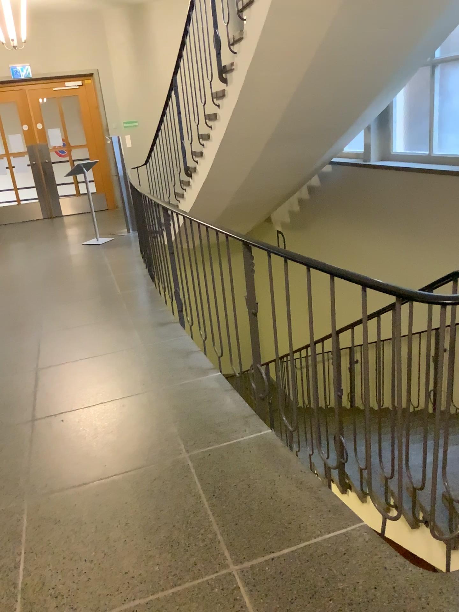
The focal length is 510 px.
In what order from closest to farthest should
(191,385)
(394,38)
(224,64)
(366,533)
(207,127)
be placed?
(366,533)
(191,385)
(394,38)
(224,64)
(207,127)

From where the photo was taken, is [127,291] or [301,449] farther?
[127,291]

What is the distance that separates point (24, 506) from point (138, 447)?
544mm

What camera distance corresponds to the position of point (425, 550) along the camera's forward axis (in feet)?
6.69

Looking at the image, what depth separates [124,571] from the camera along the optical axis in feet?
5.64

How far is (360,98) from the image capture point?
4102 millimetres

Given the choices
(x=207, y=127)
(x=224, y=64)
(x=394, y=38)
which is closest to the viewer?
(x=394, y=38)

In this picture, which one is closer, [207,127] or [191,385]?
[191,385]

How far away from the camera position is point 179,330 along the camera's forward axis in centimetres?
368

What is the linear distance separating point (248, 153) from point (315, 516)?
3.58 metres

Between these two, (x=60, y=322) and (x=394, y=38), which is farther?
(x=60, y=322)

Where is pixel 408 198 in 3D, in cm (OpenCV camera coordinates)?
(170, -95, 478)

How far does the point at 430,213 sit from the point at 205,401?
9.97ft

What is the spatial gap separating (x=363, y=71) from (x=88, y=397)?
2983mm

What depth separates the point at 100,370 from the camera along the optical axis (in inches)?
127

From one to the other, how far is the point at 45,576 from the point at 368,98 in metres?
3.95

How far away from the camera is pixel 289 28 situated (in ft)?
10.6

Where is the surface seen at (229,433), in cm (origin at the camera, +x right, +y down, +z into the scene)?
(1, 64, 244)

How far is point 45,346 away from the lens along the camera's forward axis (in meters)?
3.68

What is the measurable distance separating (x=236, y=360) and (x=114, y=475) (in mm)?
877

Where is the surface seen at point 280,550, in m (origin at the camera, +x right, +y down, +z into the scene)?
(0.18, 0.86, 1.74)

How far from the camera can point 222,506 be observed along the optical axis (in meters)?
1.97

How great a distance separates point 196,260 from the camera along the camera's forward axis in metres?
3.06
